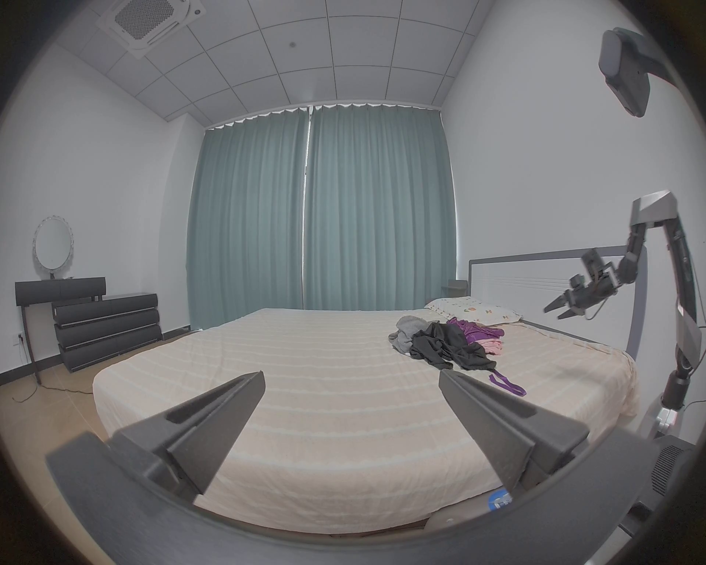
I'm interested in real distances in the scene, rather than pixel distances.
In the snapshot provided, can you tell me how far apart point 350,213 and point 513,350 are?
180.4 cm

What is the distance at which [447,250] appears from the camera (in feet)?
6.485

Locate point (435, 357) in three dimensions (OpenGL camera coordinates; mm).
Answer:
(299, -269, -626)

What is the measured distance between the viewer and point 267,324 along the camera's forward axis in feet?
3.761

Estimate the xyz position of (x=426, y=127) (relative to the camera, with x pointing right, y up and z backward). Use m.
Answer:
(0.919, 1.920, -1.862)

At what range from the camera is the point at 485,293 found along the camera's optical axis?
54.84 inches

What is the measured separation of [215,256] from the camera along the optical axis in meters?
1.989

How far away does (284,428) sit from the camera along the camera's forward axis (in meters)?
0.335

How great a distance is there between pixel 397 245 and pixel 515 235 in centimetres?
112.0

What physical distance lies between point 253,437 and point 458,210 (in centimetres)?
234.9

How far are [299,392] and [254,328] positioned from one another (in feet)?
2.379

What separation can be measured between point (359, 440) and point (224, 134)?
11.065ft

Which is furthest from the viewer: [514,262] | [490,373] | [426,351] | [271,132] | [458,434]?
[271,132]

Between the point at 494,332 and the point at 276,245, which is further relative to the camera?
the point at 276,245

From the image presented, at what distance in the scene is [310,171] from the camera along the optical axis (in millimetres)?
1920

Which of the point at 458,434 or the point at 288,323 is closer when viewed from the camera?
the point at 458,434

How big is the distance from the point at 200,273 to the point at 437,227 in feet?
9.499

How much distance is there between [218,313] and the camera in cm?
203.8

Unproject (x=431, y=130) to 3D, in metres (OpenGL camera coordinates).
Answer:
(0.973, 1.886, -1.861)

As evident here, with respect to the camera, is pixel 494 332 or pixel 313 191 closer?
pixel 494 332

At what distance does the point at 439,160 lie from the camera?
1.887 meters

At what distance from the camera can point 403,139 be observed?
74.24 inches

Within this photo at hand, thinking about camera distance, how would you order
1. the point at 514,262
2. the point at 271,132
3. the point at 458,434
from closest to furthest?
the point at 458,434 → the point at 514,262 → the point at 271,132
